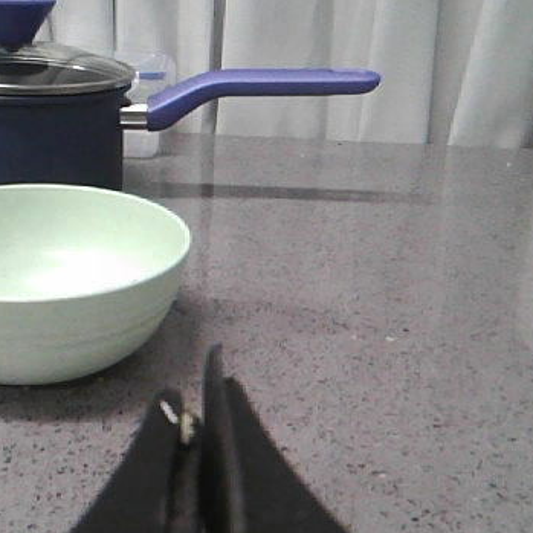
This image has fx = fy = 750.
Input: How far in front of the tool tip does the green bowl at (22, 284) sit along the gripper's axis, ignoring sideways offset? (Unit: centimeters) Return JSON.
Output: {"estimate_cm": 24.3}
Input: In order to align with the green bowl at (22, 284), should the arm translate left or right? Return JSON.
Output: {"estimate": "left"}
